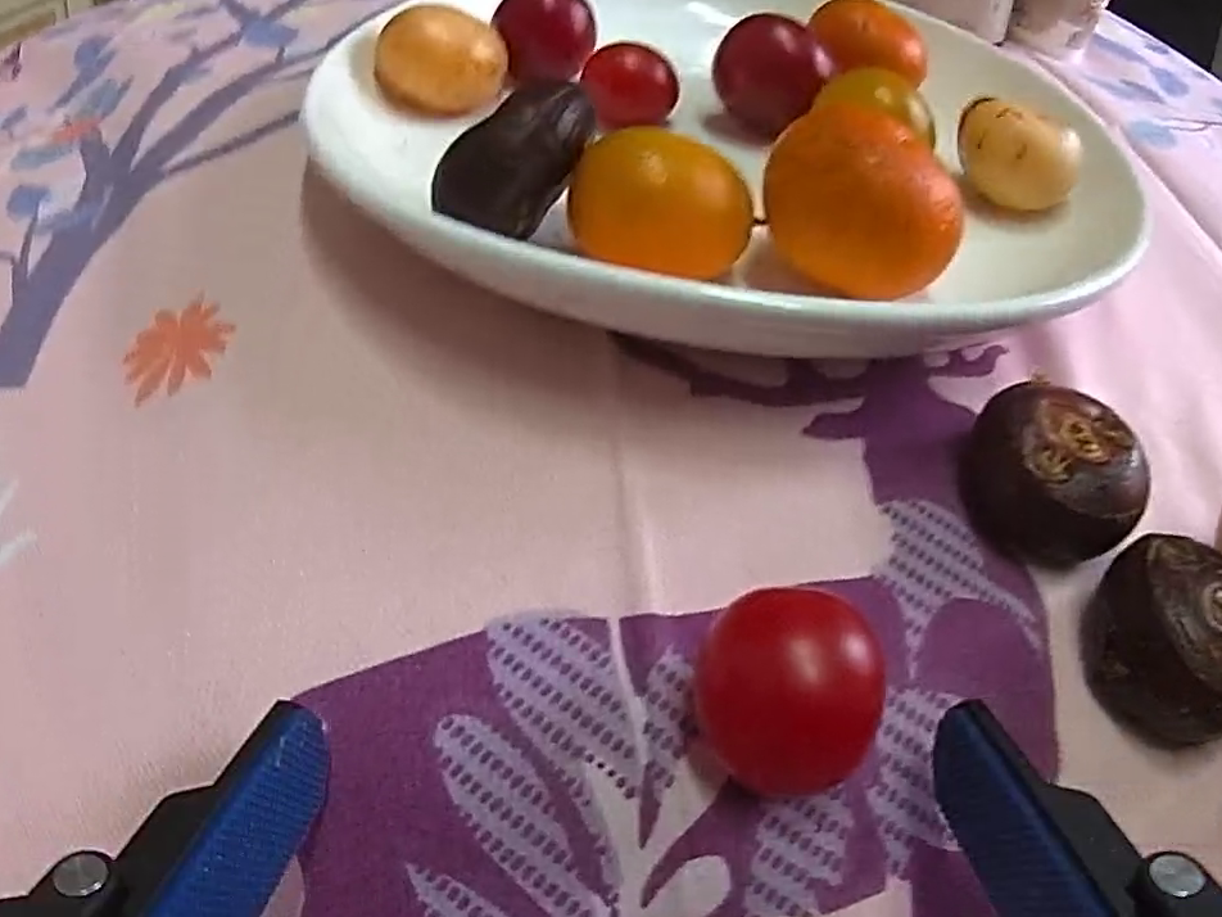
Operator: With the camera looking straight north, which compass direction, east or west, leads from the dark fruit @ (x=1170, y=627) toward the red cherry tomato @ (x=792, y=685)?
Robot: West
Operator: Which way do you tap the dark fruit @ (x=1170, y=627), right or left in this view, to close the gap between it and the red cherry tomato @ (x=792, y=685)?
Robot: Left
